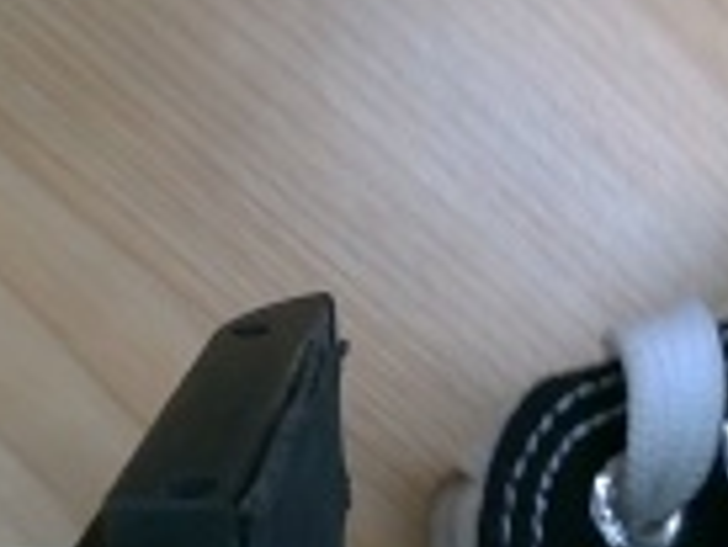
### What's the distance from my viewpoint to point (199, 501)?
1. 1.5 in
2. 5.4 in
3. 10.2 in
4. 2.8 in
4.

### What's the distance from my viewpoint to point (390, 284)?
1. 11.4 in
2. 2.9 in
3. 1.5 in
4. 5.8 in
4.

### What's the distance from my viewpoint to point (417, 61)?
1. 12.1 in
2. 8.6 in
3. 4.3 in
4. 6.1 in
4.

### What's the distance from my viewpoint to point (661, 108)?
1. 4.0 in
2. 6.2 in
2.

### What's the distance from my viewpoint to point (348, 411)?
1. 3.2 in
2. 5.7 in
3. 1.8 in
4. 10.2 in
2.

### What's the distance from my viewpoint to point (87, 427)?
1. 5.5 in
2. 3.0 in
1.

